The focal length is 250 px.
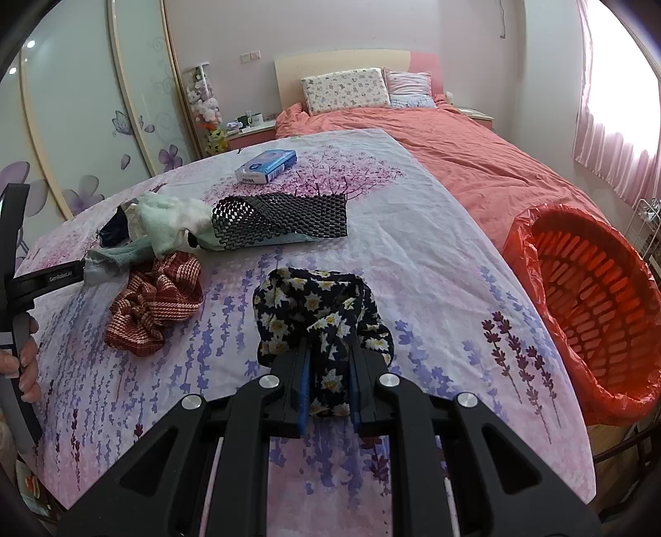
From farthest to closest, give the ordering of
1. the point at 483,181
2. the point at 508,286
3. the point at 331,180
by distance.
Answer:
1. the point at 483,181
2. the point at 331,180
3. the point at 508,286

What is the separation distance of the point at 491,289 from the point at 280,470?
162 mm

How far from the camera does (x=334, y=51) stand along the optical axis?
150.9 cm

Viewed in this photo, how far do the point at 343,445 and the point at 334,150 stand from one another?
0.356 metres

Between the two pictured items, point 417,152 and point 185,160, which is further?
point 185,160

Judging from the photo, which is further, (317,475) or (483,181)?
(483,181)

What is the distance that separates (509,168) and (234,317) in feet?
3.879

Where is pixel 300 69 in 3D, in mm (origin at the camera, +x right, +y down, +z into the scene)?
(-240, -1628, 1585)

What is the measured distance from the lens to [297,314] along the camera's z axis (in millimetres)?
103

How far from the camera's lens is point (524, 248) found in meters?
0.167

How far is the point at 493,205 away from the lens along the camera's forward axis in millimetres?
623

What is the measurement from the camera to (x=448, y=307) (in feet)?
0.464

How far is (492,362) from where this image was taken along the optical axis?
0.112m

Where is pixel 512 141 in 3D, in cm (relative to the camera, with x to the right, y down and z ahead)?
(214.0, -150.6, 212.9)

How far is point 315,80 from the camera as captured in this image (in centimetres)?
158.3

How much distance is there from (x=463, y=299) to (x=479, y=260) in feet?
0.134

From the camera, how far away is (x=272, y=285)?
0.359ft

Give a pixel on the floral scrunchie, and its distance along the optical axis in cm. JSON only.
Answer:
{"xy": [318, 313], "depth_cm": 10.5}
